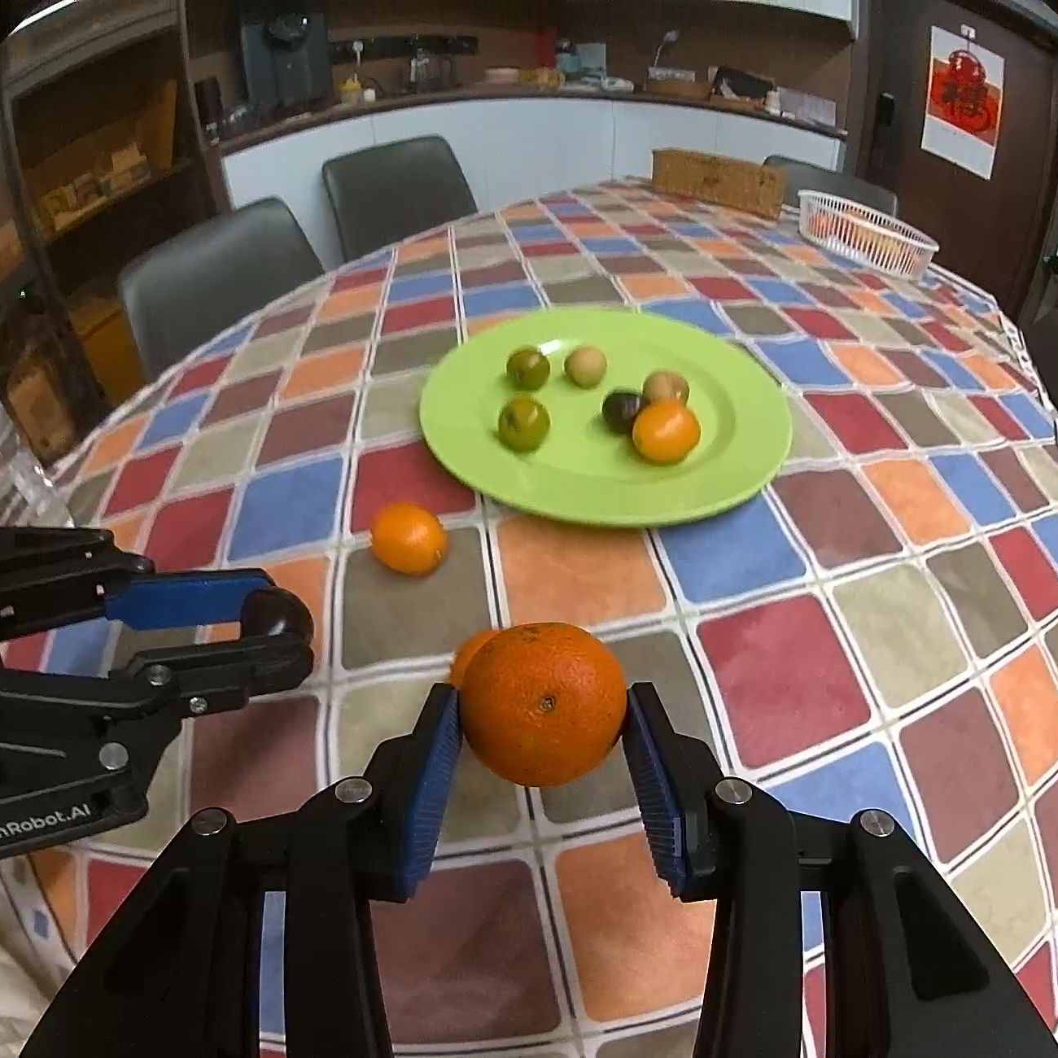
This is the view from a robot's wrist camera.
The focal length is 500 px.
Farther one, the wicker box at column 713, row 177 or the large orange at column 545, row 688?
Answer:
The wicker box.
Distance of the white basket from the lens? A rough figure will do.
Answer:
53 cm.
How far back from the lens is the green plate? A rough figure will do.
Answer:
25 cm.
the large orange at column 545, row 688, width
A rough figure will do.
Answer:
4 cm.
